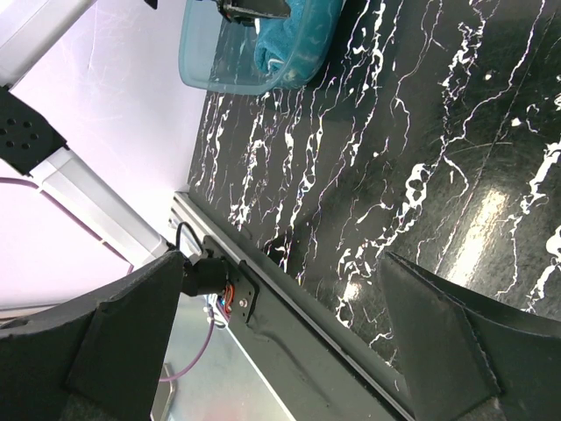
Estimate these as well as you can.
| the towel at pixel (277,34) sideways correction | left by 0.5 cm |
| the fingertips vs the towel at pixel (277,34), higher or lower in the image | lower |
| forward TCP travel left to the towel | 35.7 cm |
